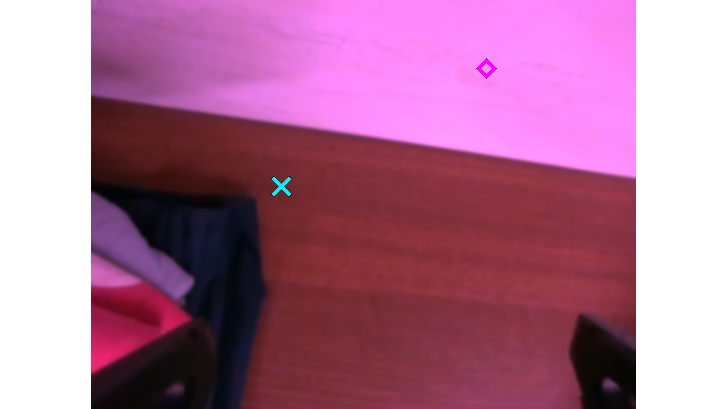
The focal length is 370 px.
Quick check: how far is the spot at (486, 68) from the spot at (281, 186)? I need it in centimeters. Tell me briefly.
Approximately 21.1 centimeters.
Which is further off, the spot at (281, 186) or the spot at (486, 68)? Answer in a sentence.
The spot at (281, 186) is farther.
